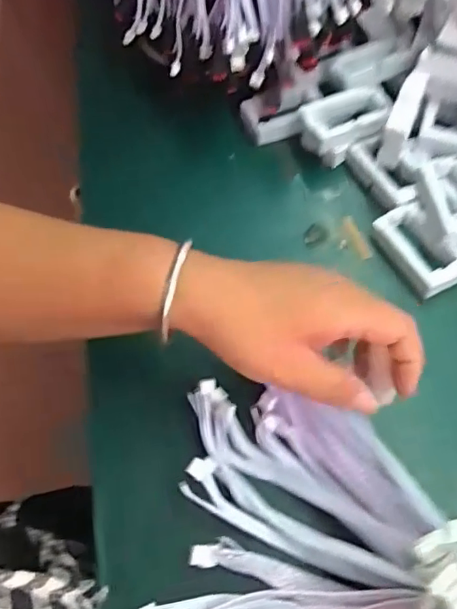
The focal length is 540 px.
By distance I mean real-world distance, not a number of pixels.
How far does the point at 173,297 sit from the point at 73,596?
139 mm

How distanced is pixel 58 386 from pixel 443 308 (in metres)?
0.307

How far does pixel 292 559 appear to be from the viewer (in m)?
0.288

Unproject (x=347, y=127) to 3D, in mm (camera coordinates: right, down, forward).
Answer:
(94, -136, 418)

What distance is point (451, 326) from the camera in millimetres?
389

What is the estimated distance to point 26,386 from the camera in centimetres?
43.8

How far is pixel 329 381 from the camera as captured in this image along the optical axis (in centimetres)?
26.6

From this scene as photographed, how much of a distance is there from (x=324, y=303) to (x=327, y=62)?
31.2cm

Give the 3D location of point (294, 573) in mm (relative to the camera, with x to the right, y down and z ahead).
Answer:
(37, 145, 286)

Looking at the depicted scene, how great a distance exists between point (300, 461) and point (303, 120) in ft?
0.883

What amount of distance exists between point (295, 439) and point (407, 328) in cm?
9.9

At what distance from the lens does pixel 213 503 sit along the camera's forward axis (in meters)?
0.290

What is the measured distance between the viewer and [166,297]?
0.913 ft

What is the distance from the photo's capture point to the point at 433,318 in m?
0.394

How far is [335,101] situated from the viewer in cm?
43.6

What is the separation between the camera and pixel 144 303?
0.282 meters

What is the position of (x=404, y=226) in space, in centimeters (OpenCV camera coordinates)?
(13.3, -5.7, 39.8)
